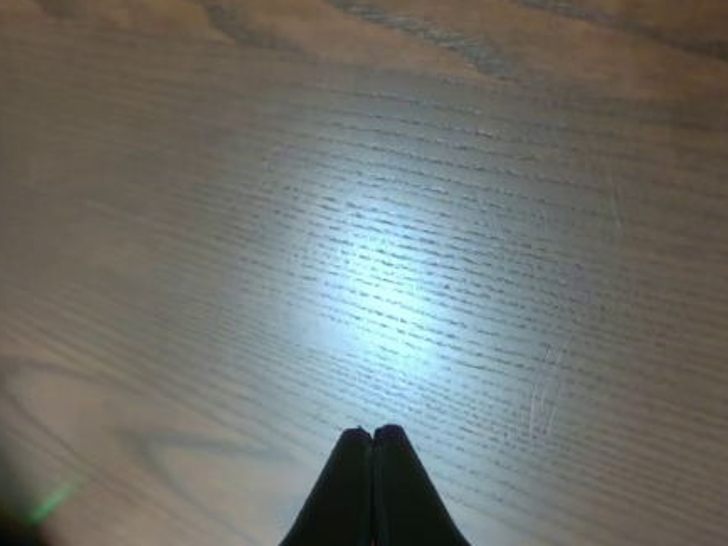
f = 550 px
Depth ordering question: the point at (226,493) in front of the point at (617,217) relative to the camera? (yes/no) No.
Depth ordering question: the point at (212,409) in front of the point at (365,49) relative to the camera? (yes/no) No.
Depth ordering question: the point at (725,199) in front of the point at (190,516) relative to the camera? (yes/no) Yes.
Does the point at (232,54) lie beyond 7.7 cm of the camera? (yes/no) Yes.
What is the true 3D distance from the point at (725,199) to the point at (617,217), in cm? 2.7 cm.
